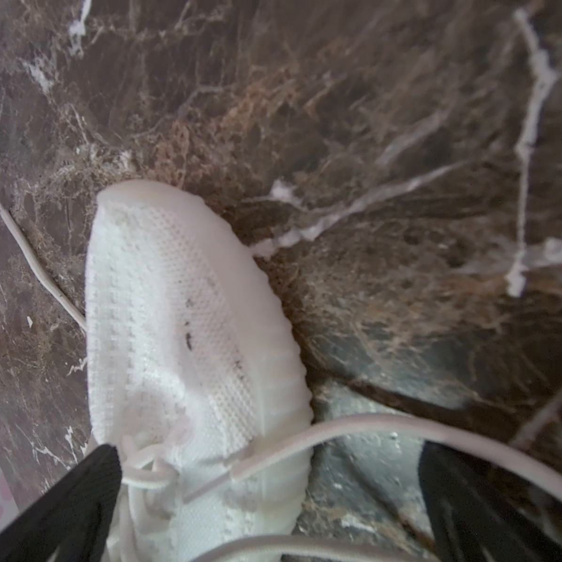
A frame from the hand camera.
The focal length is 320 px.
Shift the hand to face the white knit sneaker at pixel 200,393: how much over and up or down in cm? 2.1 cm left and 1.1 cm up should do it.
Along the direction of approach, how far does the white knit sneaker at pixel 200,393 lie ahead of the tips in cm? Close to 1.5 cm.
